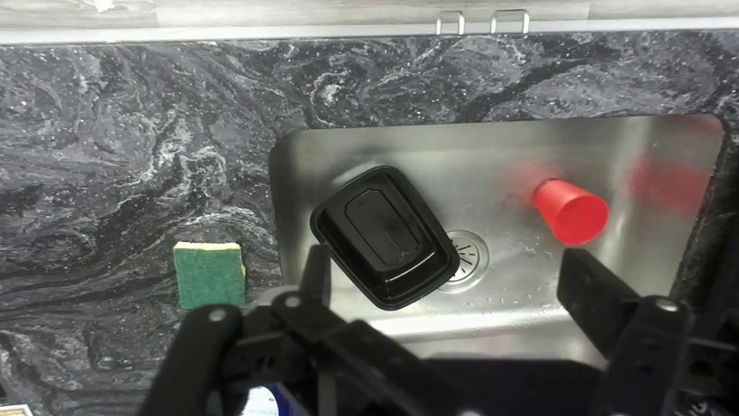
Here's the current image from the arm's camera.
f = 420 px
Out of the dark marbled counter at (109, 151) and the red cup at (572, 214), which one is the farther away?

The red cup is farther.

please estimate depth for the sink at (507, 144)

It's about 0.600 m away.

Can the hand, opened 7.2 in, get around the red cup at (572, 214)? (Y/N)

Y

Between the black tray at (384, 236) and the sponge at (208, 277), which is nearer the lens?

The sponge, I think.

